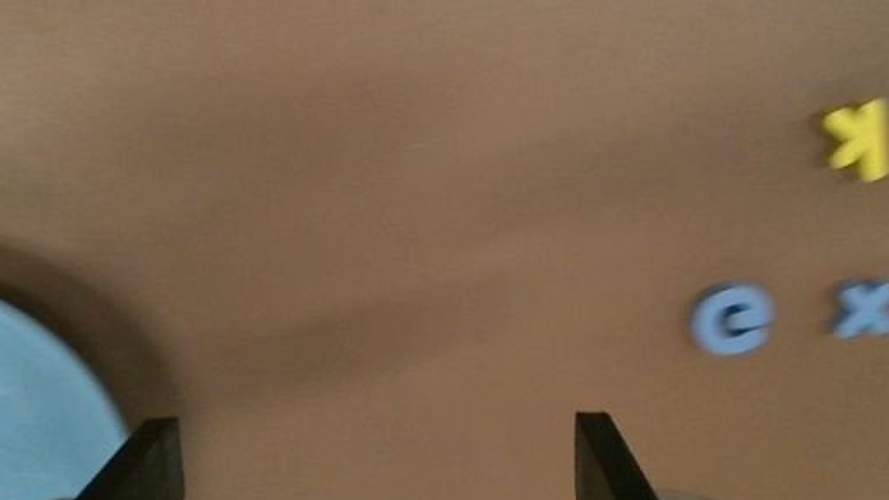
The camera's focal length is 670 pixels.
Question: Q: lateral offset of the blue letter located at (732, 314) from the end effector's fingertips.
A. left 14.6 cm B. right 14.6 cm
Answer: B.

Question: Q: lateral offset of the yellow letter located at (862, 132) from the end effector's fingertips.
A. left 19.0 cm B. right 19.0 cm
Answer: B.

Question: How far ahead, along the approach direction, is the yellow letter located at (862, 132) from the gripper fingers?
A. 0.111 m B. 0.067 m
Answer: A.

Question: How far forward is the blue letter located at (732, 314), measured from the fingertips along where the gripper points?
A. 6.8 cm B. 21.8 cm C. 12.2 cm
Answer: C.

